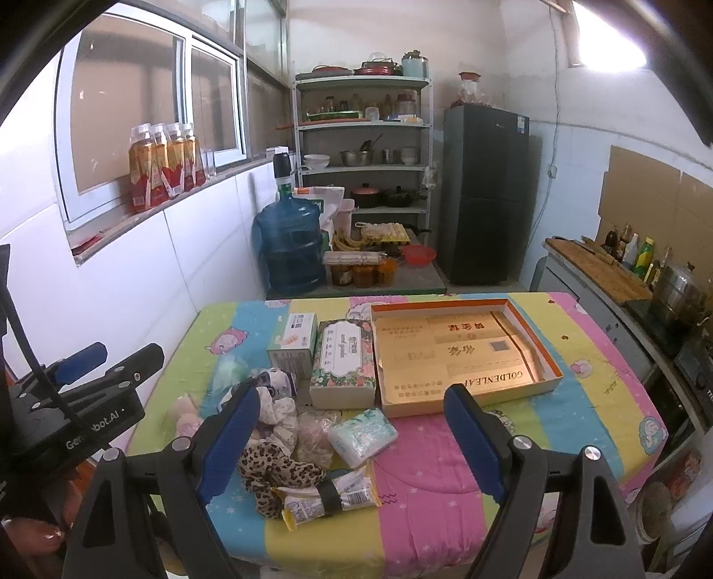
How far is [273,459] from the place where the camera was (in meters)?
0.26

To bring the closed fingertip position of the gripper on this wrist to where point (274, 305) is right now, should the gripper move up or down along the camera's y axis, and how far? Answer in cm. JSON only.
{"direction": "up", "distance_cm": 4.9}

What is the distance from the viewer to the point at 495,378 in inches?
15.20

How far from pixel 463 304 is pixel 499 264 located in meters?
1.90

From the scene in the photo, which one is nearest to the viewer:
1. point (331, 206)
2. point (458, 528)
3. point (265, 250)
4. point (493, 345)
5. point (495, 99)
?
point (458, 528)

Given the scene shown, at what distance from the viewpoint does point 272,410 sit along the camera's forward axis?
0.30 meters

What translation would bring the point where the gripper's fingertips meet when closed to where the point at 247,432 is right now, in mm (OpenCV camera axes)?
(-43, 12, -33)

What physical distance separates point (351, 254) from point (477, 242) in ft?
4.20

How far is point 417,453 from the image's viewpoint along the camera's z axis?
30.6 cm

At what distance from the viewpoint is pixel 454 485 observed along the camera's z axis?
0.859ft

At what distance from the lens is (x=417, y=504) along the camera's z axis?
25.0cm

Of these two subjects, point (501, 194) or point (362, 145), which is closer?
point (501, 194)

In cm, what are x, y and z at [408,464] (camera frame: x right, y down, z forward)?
(6.8, 18.8, 29.4)

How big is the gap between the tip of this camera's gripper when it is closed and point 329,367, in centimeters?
23.4

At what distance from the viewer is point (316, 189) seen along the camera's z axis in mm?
1325

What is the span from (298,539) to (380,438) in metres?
0.16

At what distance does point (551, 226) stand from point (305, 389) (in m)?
2.16

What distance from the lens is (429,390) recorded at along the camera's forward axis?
38.2 centimetres

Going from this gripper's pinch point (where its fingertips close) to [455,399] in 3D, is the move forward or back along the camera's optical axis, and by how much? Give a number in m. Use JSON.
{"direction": "back", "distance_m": 0.028}

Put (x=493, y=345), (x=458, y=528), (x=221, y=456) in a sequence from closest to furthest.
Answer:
(x=221, y=456) → (x=458, y=528) → (x=493, y=345)

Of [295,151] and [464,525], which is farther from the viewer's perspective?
[295,151]

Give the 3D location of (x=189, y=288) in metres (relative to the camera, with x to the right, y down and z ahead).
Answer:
(-0.395, -0.055, 0.576)

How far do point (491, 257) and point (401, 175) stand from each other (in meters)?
1.02

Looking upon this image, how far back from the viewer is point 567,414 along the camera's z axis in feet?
1.01

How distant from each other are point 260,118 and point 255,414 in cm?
180.9

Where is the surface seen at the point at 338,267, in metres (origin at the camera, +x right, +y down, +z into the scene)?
(-0.064, -0.192, 1.176)

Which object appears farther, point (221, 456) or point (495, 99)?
point (495, 99)
